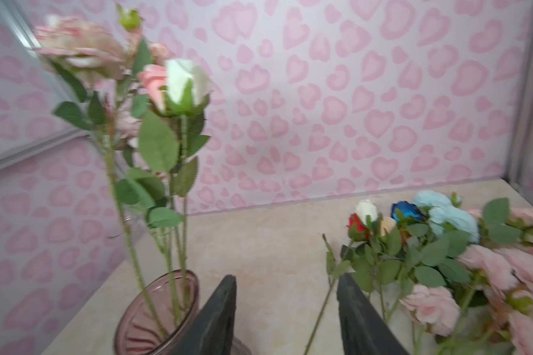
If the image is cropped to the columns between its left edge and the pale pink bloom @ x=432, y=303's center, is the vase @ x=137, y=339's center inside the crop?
yes

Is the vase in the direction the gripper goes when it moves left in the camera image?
yes

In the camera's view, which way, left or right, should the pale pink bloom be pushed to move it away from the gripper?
right

